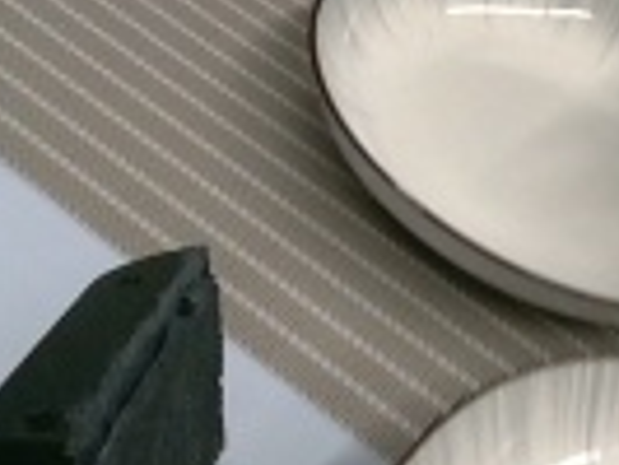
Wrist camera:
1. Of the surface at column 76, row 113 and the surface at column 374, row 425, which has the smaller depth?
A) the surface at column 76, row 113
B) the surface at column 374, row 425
B
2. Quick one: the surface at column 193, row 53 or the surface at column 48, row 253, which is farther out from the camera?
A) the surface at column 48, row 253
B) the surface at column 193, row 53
B
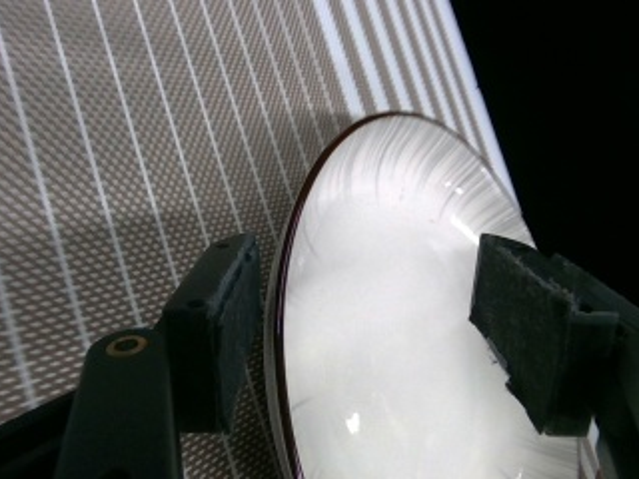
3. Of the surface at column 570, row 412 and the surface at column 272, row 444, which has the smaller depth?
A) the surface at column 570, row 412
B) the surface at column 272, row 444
A
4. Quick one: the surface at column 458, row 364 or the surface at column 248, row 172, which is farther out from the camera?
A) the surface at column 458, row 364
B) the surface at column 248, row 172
A
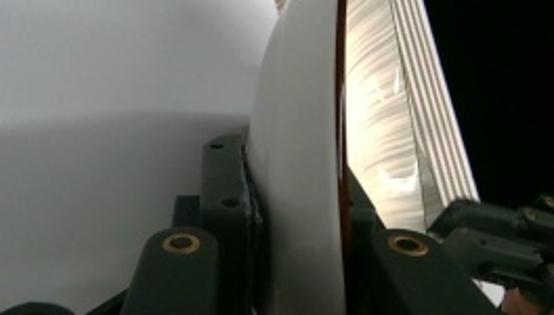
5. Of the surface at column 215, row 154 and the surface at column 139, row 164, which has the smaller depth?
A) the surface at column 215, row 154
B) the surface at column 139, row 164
A
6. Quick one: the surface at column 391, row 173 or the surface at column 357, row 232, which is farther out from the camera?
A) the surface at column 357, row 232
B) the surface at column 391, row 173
B
